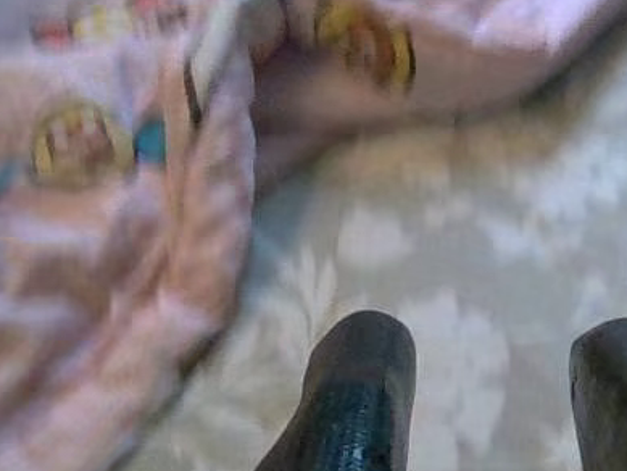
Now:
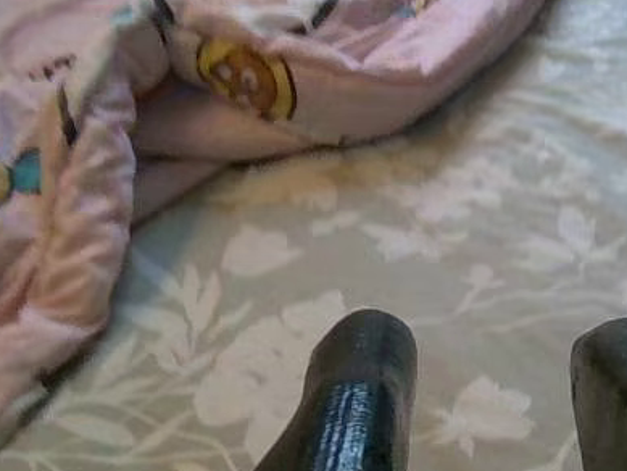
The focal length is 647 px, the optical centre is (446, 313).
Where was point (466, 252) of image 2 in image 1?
[580, 258]
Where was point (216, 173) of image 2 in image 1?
[330, 143]
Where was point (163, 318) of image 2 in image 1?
[284, 306]
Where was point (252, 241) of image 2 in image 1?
[366, 225]
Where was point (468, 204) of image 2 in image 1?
[584, 200]
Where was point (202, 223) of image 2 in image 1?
[316, 201]
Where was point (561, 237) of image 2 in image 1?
out of view
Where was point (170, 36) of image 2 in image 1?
out of view
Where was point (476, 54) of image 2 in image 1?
[604, 16]
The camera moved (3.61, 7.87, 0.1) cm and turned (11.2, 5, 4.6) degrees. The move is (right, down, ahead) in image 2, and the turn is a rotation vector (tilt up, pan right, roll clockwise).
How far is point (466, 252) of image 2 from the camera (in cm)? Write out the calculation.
Same point in image 1: (580, 258)
Lens distortion: small
Without the rotation = (580, 258) rotated by (-11.2, -5, -4.6) degrees = (522, 377)
Disparity in y = 377 − 252 = 125 px
Pixels from centre = 377 − 313 = 64 px
Depth = (focal length × move down − pixels from centre × move ahead) / disparity = (647 × 7.87 − 64 × 0.1) / 125 = (5091.89 − 6.4) / 125 = 5085.49 / 125 = 40.7 cm
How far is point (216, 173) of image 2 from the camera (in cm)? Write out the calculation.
Same point in image 1: (330, 143)
Lens distortion: small
Without the rotation = (330, 143) rotated by (-11.2, -5, -4.6) degrees = (267, 283)
Disparity in y = 283 − 173 = 110 px
Pixels from centre = 283 − 313 = -30 px
Depth = (focal length × move down − pixels from centre × move ahead) / disparity = (647 × 7.87 − (-30) × 0.1) / 110 = (5091.89 − (-3)) / 110 = 5094.89 / 110 = 46.3 cm
